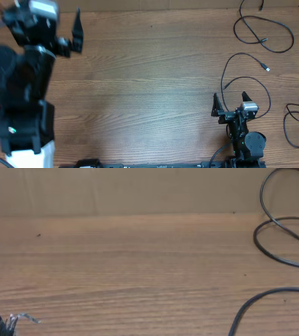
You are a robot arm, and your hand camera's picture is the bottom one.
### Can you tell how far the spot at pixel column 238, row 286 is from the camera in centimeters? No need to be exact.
Roughly 41 cm

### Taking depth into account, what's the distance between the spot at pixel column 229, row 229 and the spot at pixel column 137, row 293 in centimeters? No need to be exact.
Roughly 24 cm

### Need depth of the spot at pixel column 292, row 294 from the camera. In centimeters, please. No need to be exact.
Roughly 38 cm

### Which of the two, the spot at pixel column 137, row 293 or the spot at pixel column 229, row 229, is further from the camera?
The spot at pixel column 229, row 229

